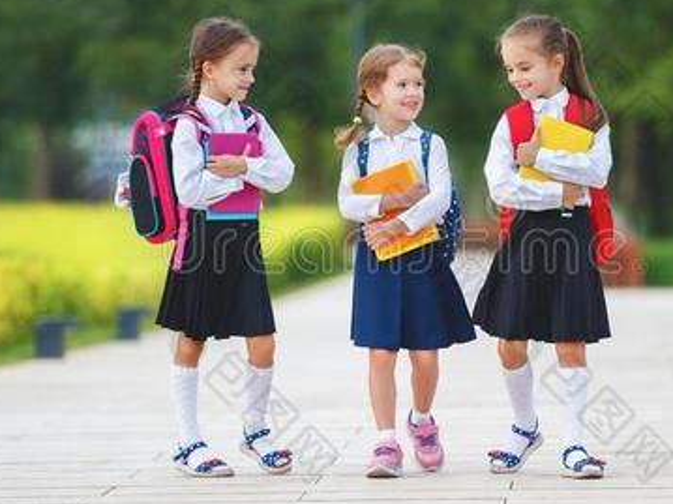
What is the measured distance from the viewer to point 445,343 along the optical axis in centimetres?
851

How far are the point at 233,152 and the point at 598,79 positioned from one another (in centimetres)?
2823

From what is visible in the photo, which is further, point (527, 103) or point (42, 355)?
point (42, 355)

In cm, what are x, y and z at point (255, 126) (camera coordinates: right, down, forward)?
(-33, -51, 874)

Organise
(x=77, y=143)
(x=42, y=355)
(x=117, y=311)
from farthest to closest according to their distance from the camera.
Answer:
(x=77, y=143) → (x=117, y=311) → (x=42, y=355)

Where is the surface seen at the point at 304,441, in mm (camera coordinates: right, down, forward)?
(-147, 877, 10042)

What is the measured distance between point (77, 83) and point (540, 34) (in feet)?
145

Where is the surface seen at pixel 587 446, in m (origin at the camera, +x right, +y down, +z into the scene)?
(1.11, 0.86, 9.50)

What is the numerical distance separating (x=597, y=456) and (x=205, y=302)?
1831mm

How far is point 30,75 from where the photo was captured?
50862 millimetres

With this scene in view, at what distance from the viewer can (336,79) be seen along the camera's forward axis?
48907 millimetres

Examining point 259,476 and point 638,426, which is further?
point 638,426

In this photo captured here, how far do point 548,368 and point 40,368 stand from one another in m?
3.60

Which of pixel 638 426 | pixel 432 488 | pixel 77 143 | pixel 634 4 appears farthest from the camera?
pixel 77 143

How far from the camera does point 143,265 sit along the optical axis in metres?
24.8

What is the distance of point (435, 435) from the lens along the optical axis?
8.73 m

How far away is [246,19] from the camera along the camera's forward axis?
49484 millimetres

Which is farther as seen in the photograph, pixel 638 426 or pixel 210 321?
pixel 638 426

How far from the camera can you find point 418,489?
815cm

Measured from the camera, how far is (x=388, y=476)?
8.49m

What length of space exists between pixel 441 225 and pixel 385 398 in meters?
0.72

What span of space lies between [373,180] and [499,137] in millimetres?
525

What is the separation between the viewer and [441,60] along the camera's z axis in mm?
48509
